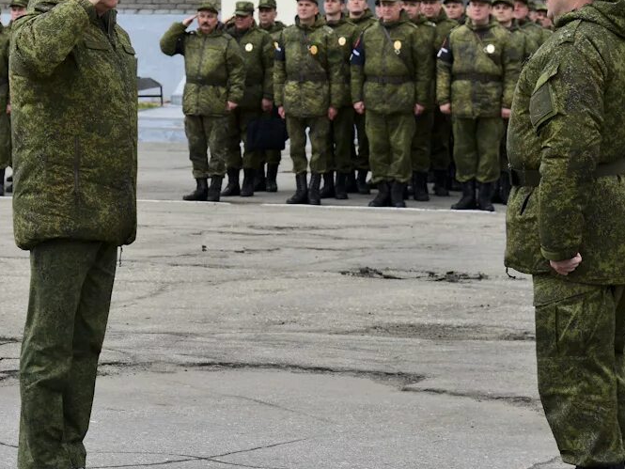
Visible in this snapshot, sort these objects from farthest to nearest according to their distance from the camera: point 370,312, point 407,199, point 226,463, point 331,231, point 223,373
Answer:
point 407,199, point 331,231, point 370,312, point 223,373, point 226,463

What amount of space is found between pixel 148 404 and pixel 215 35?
1118 cm

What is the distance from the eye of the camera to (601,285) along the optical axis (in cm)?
570

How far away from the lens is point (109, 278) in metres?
6.35

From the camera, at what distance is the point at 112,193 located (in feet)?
20.2

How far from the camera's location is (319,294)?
11.4 m

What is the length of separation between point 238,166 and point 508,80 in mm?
3369

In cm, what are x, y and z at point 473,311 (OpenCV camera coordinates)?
(96, 46, 1081)

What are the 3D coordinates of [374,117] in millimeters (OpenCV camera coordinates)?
(626, -1186, 18216)

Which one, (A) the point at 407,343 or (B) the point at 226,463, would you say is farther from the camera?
(A) the point at 407,343

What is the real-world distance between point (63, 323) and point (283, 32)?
12.9m

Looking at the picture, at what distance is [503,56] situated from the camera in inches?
686

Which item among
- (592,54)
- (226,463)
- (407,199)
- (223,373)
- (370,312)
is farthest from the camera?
(407,199)

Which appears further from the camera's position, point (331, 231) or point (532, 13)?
point (532, 13)

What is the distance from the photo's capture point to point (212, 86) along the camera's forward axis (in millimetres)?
18572

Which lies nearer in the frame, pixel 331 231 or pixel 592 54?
pixel 592 54

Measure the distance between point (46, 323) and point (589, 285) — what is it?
1.83m

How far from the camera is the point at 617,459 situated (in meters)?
5.72

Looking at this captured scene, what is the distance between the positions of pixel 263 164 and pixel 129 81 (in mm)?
13282

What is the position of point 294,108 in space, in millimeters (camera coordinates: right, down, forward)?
(-183, -1292, 18489)

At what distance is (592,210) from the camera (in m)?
5.70

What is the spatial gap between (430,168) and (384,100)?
1852mm

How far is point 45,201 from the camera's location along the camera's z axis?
609 centimetres
